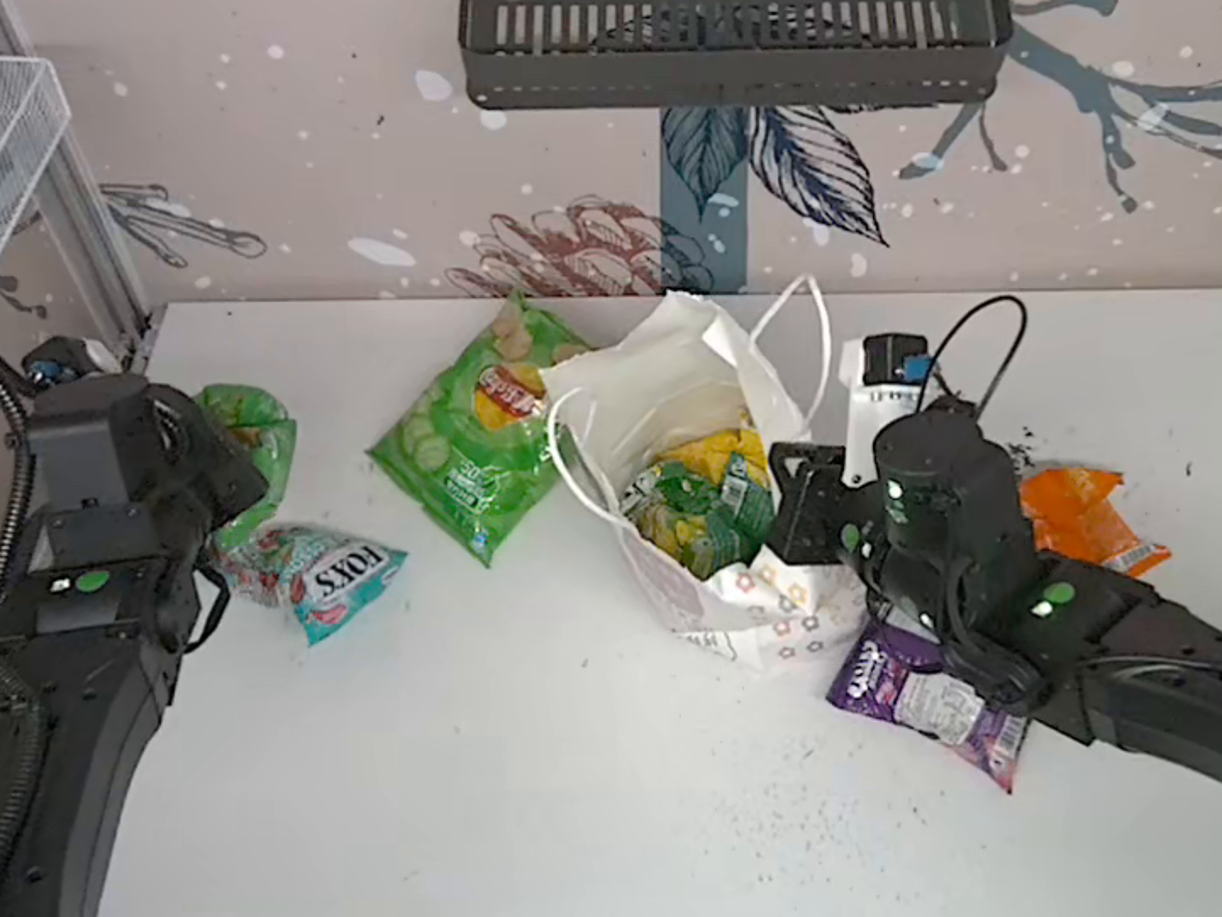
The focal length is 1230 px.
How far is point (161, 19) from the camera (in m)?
1.02
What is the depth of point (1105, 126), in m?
1.12
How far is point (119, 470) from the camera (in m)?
0.62
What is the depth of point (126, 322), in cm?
124.8
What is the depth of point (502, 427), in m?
1.03
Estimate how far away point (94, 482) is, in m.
0.62
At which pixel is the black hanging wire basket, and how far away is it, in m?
(549, 24), 0.948 m
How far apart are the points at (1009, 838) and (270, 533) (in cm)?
61.8
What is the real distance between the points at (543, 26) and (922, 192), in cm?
42.2
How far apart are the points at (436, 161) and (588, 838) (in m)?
0.62
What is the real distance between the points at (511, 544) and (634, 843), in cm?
26.7
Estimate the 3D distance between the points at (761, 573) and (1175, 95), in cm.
62.9
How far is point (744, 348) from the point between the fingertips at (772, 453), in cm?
7.3
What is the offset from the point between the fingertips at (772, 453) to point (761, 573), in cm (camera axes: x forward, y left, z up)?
-2.4, 0.9, -7.8
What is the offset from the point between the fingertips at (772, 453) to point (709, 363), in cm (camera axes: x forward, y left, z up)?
4.3, 4.0, 6.2
